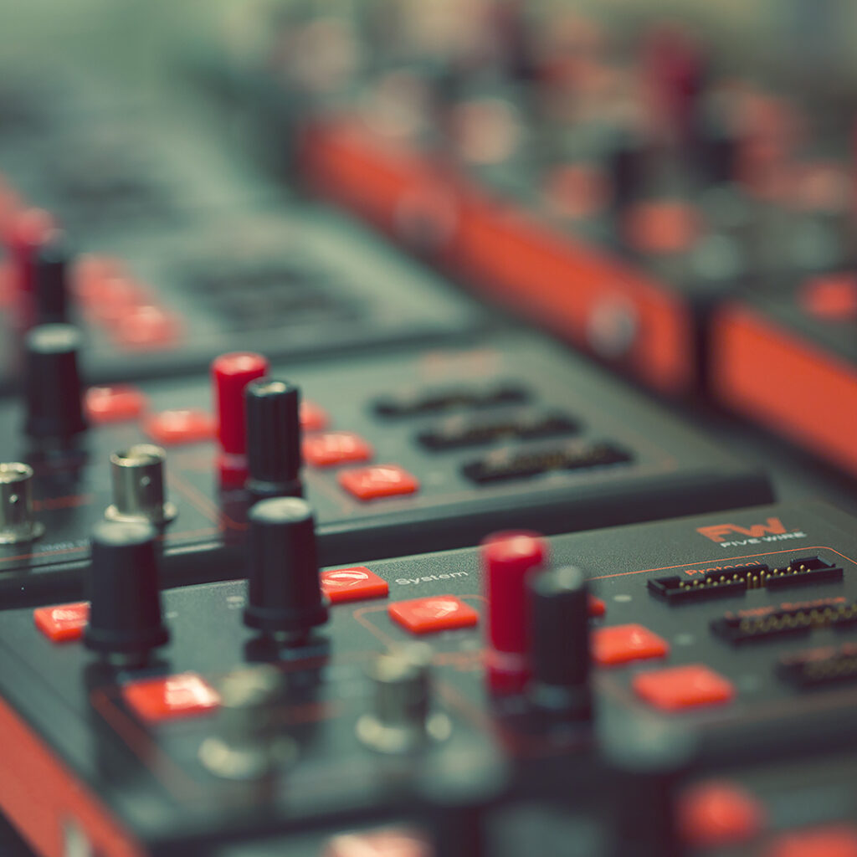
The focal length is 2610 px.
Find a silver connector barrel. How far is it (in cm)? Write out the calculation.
Position in the image: (139, 486)
Edge pixels: (135, 443), (143, 521)
Size in pixels = sqrt((143 - 135)^2 + (521 - 443)^2) = 78 px
Actual size ≈ 1.3 cm
Distance = focal length * actual size / size in pixels = 2610 * 1.3 / 78 = 43.5 cm
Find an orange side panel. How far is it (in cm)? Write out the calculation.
Position in the image: (510, 254)
Edge pixels: (305, 137), (692, 356)
Size in pixels = sqrt((692 - 305)^2 + (356 - 137)^2) = 445 px
Actual size ≈ 12.1 cm
Distance = focal length * actual size / size in pixels = 2610 * 12.1 / 445 = 71.0 cm
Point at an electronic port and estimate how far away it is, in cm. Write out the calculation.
Position in the image: (744, 580)
Edge pixels: (649, 591), (842, 570)
Size in pixels = sqrt((842 - 649)^2 + (591 - 570)^2) = 194 px
Actual size ≈ 3.1 cm
Distance = focal length * actual size / size in pixels = 2610 * 3.1 / 194 = 41.7 cm
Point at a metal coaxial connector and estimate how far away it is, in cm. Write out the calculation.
Position in the image: (248, 726)
Edge pixels: (239, 779), (259, 664)
Size in pixels = sqrt((259 - 239)^2 + (779 - 664)^2) = 117 px
Actual size ≈ 1.6 cm
Distance = focal length * actual size / size in pixels = 2610 * 1.6 / 117 = 35.7 cm
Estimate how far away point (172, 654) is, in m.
0.40
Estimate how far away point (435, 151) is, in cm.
77.9
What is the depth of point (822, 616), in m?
0.40
